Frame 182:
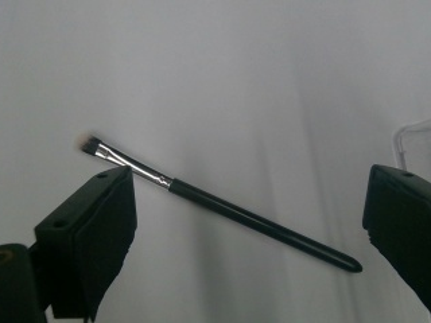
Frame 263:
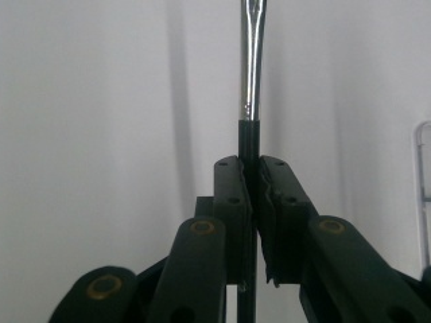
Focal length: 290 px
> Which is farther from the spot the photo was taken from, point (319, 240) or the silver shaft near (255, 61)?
The silver shaft near (255, 61)
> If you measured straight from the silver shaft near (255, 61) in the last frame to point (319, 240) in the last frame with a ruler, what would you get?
Approx. 5.3cm
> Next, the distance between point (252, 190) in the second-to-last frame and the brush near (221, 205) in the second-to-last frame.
Approx. 1.8cm
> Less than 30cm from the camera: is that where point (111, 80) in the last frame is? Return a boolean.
True
